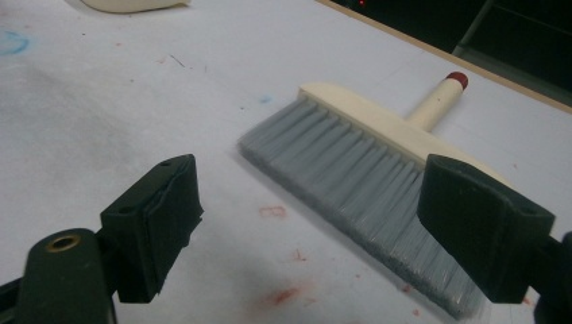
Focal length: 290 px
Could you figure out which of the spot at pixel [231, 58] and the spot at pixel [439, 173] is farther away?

spot at pixel [231, 58]

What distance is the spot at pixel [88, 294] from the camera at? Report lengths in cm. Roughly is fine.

5

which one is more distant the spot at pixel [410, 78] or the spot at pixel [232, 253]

spot at pixel [410, 78]

